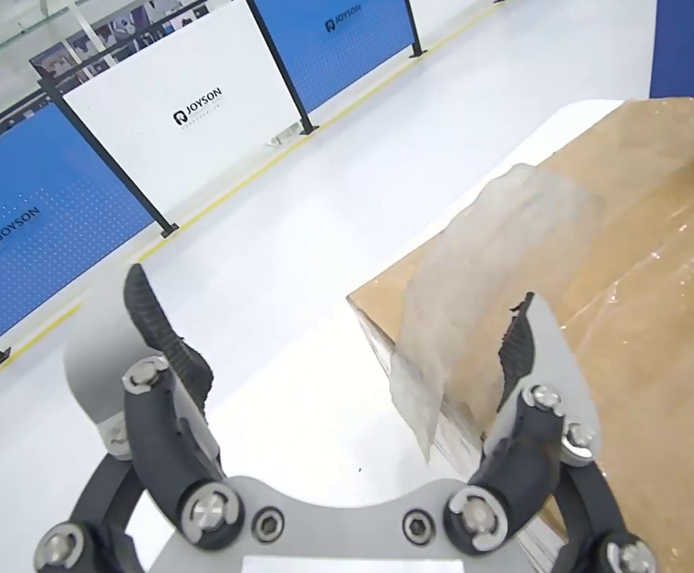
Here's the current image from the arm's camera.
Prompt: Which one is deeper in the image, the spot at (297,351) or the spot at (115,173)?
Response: The spot at (115,173).

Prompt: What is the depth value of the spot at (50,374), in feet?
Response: 6.2 feet.

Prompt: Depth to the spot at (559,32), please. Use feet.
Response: 8.4 feet.

